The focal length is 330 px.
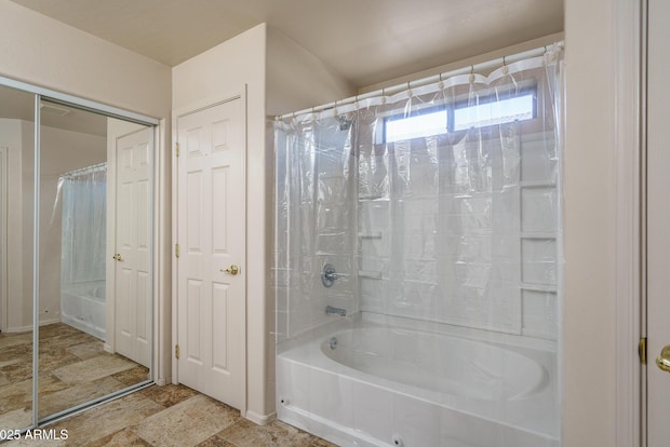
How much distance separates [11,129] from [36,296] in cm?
100

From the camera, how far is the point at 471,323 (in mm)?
1545

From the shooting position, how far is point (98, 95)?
7.15 feet

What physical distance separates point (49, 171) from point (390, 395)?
7.91 ft

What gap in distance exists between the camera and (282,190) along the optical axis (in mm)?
2121

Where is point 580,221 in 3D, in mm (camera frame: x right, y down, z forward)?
(769, -5, 1027)

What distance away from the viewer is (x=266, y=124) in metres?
2.07

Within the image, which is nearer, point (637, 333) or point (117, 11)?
point (637, 333)

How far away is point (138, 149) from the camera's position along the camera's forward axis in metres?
2.51

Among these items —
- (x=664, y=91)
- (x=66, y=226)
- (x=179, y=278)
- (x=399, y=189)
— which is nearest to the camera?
(x=664, y=91)

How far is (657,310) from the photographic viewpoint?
0.90 m

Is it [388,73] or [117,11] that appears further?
[388,73]

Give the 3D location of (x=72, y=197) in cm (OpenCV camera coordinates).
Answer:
(-170, -17, 214)

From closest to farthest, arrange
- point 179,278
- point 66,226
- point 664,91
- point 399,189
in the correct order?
point 664,91
point 399,189
point 66,226
point 179,278

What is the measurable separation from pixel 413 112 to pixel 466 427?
149 cm

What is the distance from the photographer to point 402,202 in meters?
1.79

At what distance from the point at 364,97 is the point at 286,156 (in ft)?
2.02

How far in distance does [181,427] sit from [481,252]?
2005 millimetres

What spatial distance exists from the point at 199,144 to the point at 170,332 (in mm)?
1470

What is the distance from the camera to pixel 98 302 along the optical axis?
7.63 ft

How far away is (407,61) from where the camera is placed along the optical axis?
2.53m

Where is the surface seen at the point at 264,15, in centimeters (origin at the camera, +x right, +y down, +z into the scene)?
(-42, -124, 197)
